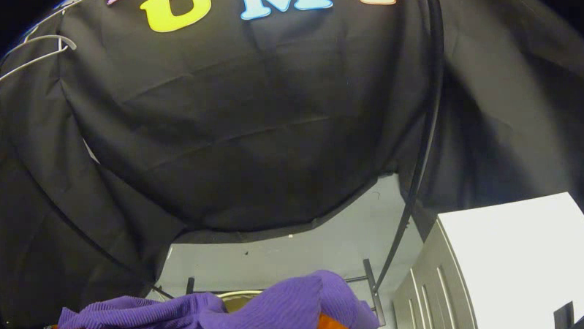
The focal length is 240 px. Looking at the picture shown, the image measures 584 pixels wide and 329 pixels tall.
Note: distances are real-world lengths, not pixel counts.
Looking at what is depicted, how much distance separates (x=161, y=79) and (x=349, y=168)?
1.027 m

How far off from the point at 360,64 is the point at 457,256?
932 mm

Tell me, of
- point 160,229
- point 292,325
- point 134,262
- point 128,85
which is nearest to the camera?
point 292,325

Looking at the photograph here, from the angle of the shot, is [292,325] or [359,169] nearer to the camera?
[292,325]

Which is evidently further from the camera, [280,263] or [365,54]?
[280,263]

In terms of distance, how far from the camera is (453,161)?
0.879 m

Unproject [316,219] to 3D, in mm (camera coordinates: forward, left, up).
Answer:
(1339, -143, -369)

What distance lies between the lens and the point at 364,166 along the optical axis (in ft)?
4.002

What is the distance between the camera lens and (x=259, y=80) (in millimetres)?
910

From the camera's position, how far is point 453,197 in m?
0.907

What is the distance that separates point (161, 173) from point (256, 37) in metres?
0.822

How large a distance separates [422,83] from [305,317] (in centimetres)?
118.3

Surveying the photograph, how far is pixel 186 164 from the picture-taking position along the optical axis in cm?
103.2

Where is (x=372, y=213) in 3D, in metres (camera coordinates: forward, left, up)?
(1.312, -0.484, -0.319)

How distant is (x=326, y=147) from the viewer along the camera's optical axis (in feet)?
3.656

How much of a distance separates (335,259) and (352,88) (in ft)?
3.094

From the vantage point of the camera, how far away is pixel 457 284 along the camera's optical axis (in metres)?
0.254

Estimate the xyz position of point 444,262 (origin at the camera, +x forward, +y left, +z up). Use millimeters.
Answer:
(310, -268, -180)

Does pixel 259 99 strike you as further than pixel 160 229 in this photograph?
No

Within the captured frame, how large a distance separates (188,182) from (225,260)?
0.534m

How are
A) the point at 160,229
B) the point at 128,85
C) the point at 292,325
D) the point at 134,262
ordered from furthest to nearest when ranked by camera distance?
the point at 160,229, the point at 134,262, the point at 128,85, the point at 292,325

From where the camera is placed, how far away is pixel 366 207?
1360mm

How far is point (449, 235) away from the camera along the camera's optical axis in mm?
312
